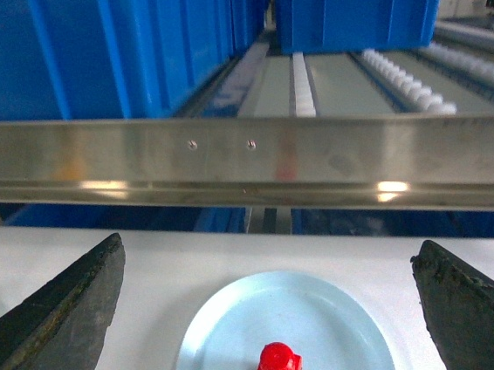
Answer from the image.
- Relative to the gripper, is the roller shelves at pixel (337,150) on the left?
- no
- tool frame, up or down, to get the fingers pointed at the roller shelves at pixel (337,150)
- down
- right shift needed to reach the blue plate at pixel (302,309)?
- yes
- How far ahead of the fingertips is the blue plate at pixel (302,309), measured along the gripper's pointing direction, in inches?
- 6.2 inches
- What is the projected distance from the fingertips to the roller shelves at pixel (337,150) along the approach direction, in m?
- 0.224 metres
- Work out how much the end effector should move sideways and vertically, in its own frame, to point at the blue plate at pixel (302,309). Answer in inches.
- right 2.1 inches, down 9.1 inches
